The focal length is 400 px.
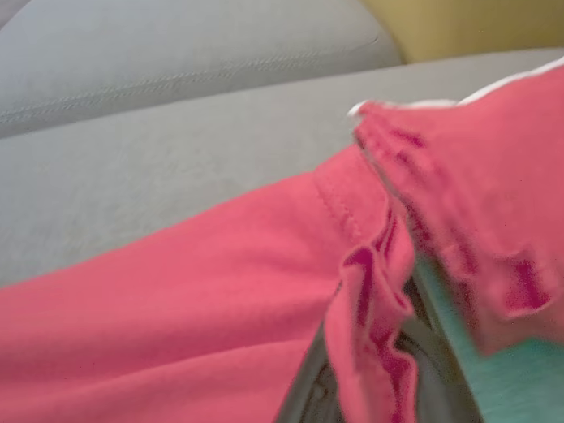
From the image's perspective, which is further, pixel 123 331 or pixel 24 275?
pixel 24 275

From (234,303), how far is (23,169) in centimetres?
20.8

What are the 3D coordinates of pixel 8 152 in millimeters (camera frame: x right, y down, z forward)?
(-172, -37, 299)

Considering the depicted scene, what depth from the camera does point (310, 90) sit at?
30.7 cm

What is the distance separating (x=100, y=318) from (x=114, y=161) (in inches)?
5.74

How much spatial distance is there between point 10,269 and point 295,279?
134mm

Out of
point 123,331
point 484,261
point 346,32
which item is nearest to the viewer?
point 484,261

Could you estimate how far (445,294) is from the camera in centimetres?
13.8

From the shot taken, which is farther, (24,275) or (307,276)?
(24,275)

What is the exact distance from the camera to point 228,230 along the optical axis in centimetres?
15.0

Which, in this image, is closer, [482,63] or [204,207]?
[204,207]

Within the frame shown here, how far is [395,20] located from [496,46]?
0.15 metres

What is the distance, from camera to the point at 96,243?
0.20m

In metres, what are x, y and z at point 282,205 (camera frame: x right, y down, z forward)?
(0.001, -0.002, 0.150)

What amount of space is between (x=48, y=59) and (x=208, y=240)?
458mm

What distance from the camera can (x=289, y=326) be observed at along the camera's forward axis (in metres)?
0.12

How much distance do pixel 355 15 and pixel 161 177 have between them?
403 mm

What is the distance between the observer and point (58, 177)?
25.7cm

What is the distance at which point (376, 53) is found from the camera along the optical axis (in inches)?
19.11

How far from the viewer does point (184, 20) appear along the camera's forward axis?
524 millimetres

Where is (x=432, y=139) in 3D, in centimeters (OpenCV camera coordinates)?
(5.4, -2.6, 13.8)

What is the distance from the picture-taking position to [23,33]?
1.905ft

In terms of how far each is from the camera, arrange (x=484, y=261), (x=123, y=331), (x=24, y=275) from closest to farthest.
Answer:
(x=484, y=261) → (x=123, y=331) → (x=24, y=275)
